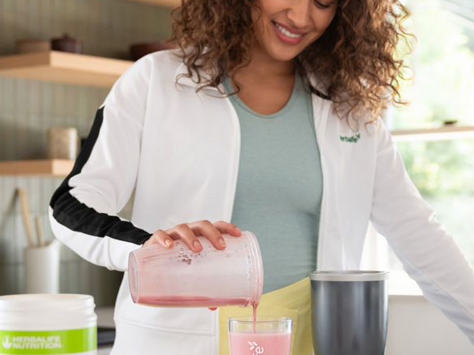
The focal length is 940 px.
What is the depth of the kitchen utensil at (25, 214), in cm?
334.6
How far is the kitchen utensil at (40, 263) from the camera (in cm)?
327.7
